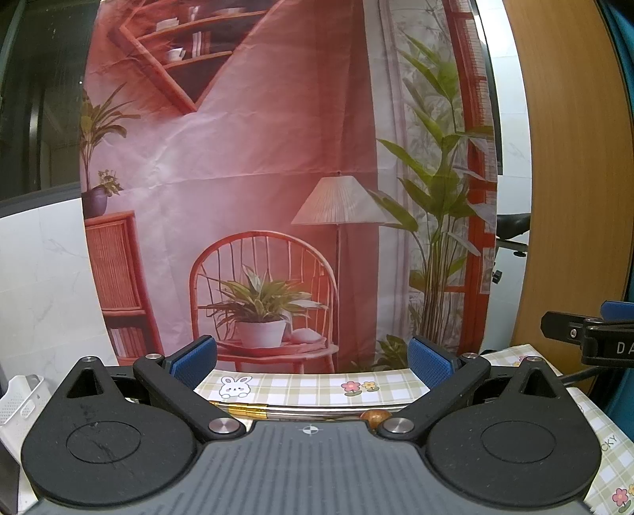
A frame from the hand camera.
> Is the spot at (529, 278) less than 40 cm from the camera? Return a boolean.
false
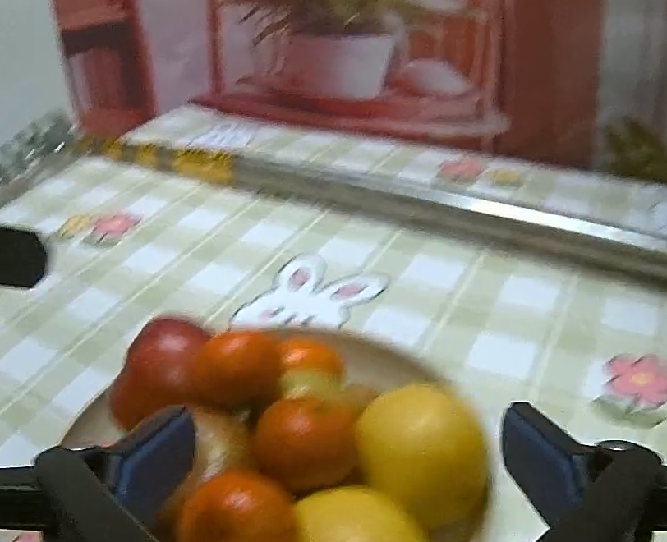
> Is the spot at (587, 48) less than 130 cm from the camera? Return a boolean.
true
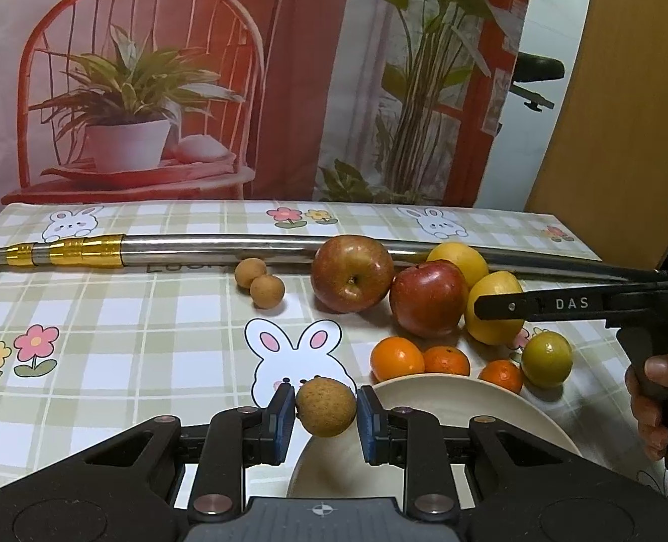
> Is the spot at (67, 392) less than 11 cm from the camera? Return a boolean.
false
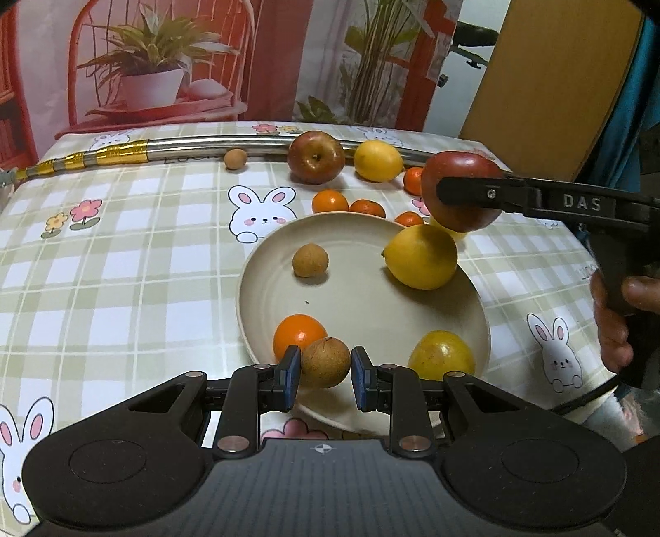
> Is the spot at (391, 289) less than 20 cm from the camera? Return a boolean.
false
